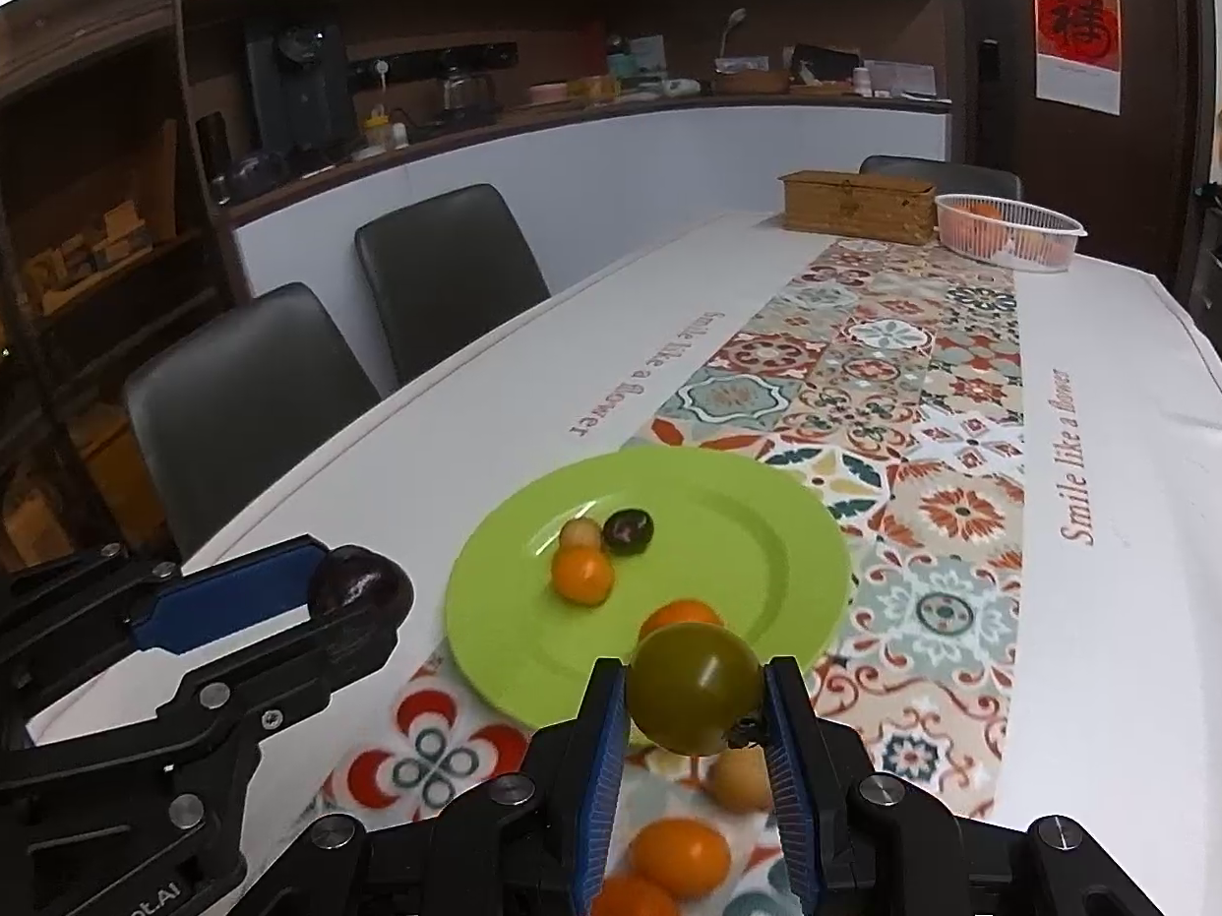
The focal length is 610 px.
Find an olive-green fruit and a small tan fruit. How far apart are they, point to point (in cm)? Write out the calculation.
Olive-green fruit: at (694, 688), depth: about 10.6 cm
Small tan fruit: at (738, 779), depth: about 22.1 cm
Offset in the image plane: about 7.5 cm
Depth offset = 22.1 - 10.6 = 11.5 cm
Straight-line distance = sqrt(offset in the image plane^2 + depth offset^2) = sqrt(7.5^2 + 11.5^2) = 13.7 cm
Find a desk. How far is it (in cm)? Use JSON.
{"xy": [1179, 474], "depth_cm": 37.8}
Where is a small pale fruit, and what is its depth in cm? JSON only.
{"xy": [580, 535], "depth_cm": 33.3}
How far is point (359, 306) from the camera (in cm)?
95.6
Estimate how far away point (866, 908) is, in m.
0.065
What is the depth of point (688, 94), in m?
1.800
